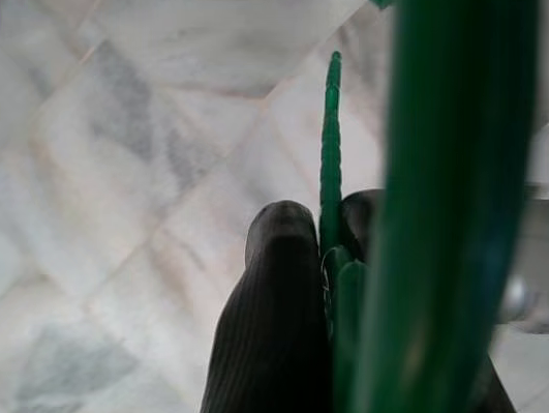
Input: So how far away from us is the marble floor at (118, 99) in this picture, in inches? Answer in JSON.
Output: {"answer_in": 26.7}
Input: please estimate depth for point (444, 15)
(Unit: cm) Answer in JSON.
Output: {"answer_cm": 11.9}
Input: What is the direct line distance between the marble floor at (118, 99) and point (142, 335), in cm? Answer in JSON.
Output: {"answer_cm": 39.8}
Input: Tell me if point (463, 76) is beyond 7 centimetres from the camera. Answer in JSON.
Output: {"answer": true}
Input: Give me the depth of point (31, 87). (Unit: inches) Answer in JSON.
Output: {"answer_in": 27.6}
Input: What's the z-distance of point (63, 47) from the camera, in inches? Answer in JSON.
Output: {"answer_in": 26.7}
